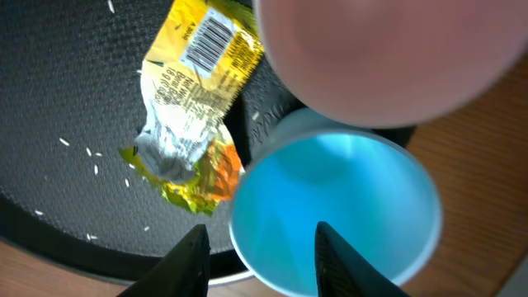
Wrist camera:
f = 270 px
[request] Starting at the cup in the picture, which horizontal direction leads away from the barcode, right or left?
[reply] right
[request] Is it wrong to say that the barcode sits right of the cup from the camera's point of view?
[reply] yes
